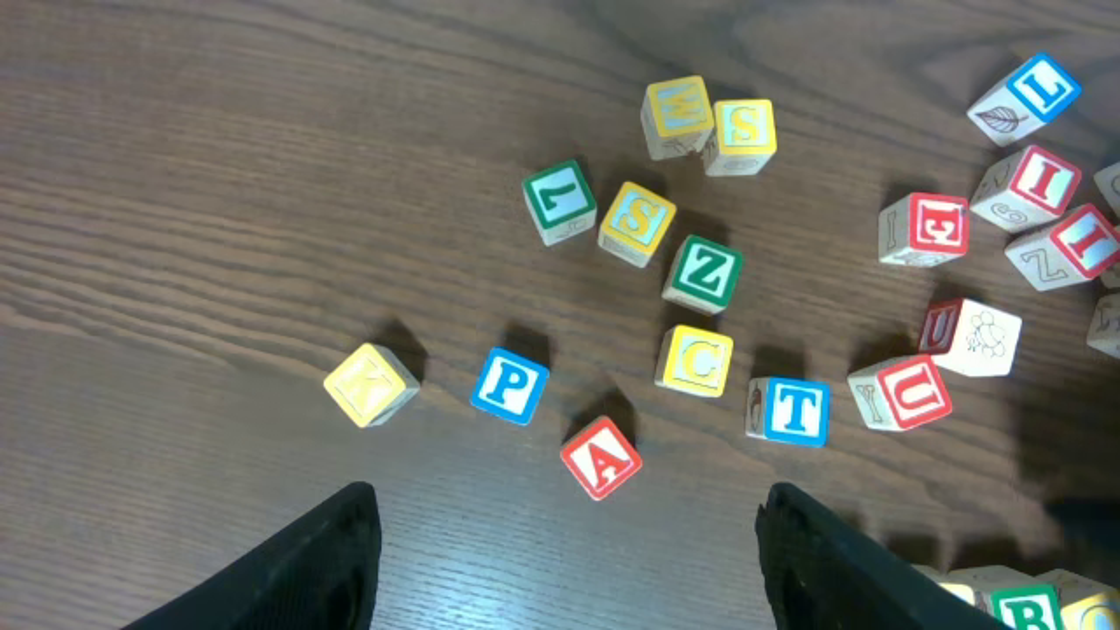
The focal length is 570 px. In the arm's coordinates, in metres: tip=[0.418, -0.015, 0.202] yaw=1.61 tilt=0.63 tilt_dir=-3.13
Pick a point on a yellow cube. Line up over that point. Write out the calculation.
Yellow cube: pixel (693, 364)
Spot straight below the gripper: (554, 447)
Offset right in the image ~ 0.067 m
Offset up in the image ~ 0.041 m
Image right, in the arm's axes = (cos(yaw), sin(yaw)) = (cos(1.61), sin(1.61)) = (-0.039, 0.999)
Image up, in the arm's axes = (-sin(yaw), cos(yaw)) = (-0.999, -0.039)
Move = offset right * image right + offset up * image up = 0.067 * (-0.039, 0.999) + 0.041 * (-0.999, -0.039) = (-0.044, 0.065) m
Target = tip + move = (0.418, -0.015) + (-0.044, 0.065) = (0.374, 0.050) m
Distance to move = sqrt((-0.044)**2 + 0.065**2) = 0.078 m
Lined up to begin with (within 0.02 m)? 0.078 >= 0.02, so no
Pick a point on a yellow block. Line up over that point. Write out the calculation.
Yellow block: pixel (678, 97)
Spot straight below the gripper: (554, 447)
Offset right in the image ~ 0.062 m
Offset up in the image ~ 0.181 m
Image right, in the arm's axes = (cos(yaw), sin(yaw)) = (cos(1.61), sin(1.61)) = (-0.039, 0.999)
Image up, in the arm's axes = (-sin(yaw), cos(yaw)) = (-0.999, -0.039)
Move = offset right * image right + offset up * image up = 0.062 * (-0.039, 0.999) + 0.181 * (-0.999, -0.039) = (-0.183, 0.055) m
Target = tip + move = (0.418, -0.015) + (-0.183, 0.055) = (0.235, 0.040) m
Distance to move = sqrt((-0.183)**2 + 0.055**2) = 0.191 m
Lined up to begin with (within 0.02 m)? 0.191 >= 0.02, so no
